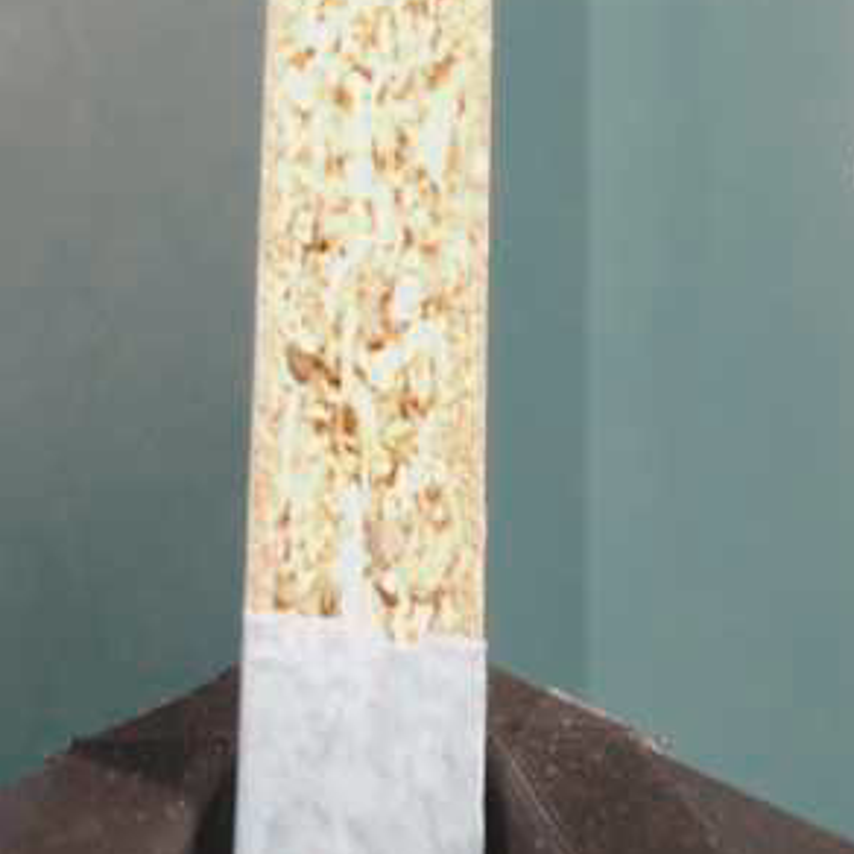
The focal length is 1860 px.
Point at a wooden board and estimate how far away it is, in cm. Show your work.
Pixel: (378, 311)
Endpoints: (244, 621), (484, 621)
Apparent size = 484 - 244 = 240 px
Real size ≈ 1.5 cm
Depth = focal length * real size / apparent size = 1860 * 1.5 / 240 = 11.6 cm
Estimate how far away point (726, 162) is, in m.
0.194
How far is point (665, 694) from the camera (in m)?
0.185
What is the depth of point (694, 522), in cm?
18.8
